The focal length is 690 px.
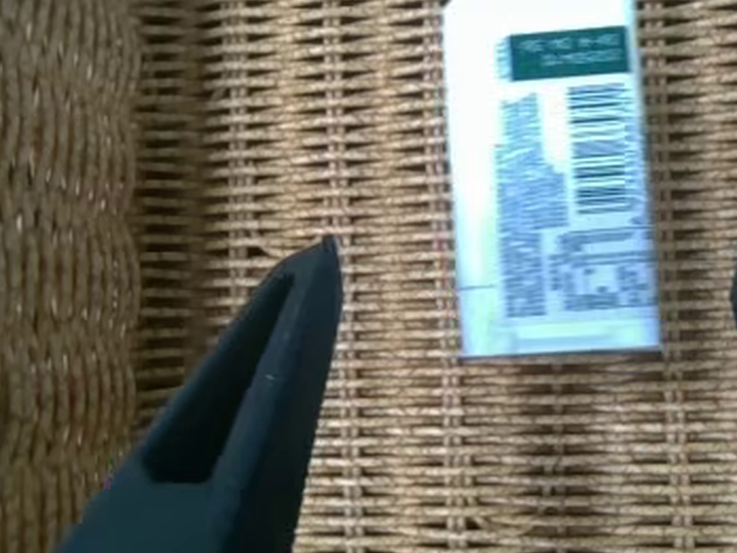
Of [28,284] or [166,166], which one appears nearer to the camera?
[28,284]

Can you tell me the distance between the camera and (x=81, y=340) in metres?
0.184

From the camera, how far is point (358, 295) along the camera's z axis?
0.194 meters

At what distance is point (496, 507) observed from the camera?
17.7 cm

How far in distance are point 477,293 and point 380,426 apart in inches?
2.54

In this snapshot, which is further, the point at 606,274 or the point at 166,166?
the point at 166,166

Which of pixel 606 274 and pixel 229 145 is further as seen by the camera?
pixel 229 145

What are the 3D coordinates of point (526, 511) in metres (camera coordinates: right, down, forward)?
(0.042, 0.062, 0.175)

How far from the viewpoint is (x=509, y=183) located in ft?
0.453

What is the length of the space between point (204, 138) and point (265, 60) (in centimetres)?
2.9

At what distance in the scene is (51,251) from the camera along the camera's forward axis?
6.97 inches

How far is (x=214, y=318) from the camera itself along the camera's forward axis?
0.672 feet

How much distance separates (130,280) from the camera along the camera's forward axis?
0.205m

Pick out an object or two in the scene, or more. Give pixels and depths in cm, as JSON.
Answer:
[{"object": "packet", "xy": [551, 166], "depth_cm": 13.6}, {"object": "basket floor", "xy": [445, 507], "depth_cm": 18.1}]

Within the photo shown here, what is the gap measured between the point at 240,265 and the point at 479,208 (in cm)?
8.7

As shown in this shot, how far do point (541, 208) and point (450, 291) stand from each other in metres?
0.056

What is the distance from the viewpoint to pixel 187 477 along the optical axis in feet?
0.281

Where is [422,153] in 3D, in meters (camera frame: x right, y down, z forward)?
(0.016, -0.034, 0.193)
